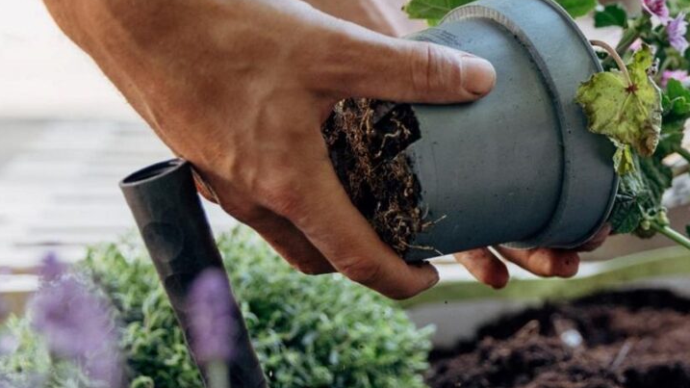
Looking at this photo, what's the depth of the black tool handle at (183,265)? Roughly is fine. Answer: approximately 742 millimeters
Which is closer: the plant pot rim at (569,116), the green shrub at (289,337)? Answer: the plant pot rim
please estimate depth for pixel (363,58)
Roughly is fine. Answer: approximately 725 millimeters
What's the distance to the grey plastic plant pot at (512,136) from the camera position? Roughly is fine. Answer: approximately 759 millimeters
